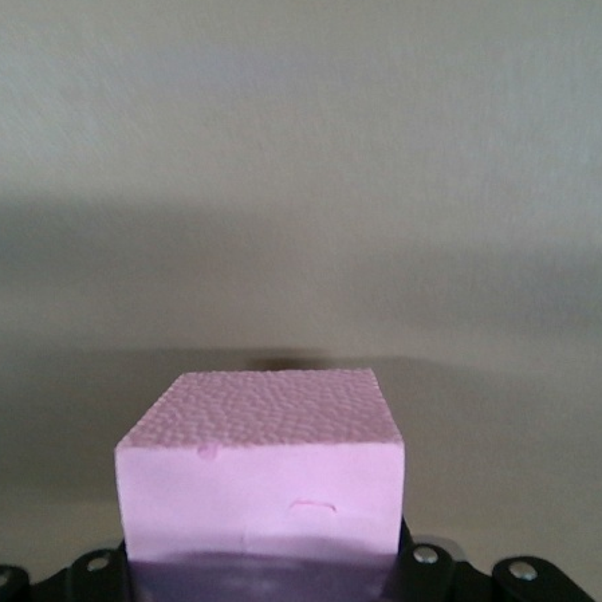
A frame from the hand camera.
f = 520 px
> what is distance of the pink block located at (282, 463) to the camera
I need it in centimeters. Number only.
11.0
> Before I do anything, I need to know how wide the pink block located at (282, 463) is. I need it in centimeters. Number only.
6.1
